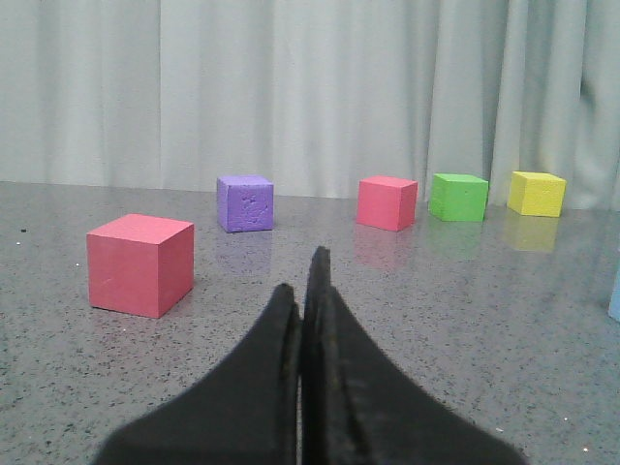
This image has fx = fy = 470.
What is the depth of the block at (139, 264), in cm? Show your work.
Actual size ≈ 8.1 cm
Edges: (89, 264), (193, 266)
Size in pixels = √((193 - 89)² + (266 - 264)²) = 104 px
Distance from the camera = focal length · actual size / size in pixels = 470 · 8.1 / 104 = 36.6 cm
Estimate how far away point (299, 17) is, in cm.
73.0
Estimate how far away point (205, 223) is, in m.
0.611
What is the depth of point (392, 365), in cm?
8.2
